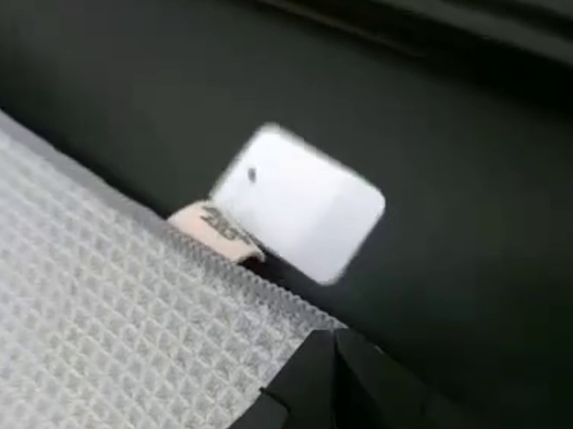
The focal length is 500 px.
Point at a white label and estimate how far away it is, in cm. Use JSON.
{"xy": [303, 203], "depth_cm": 16.7}
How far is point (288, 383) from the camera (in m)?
0.077
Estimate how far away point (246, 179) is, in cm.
17.2
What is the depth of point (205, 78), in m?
0.181
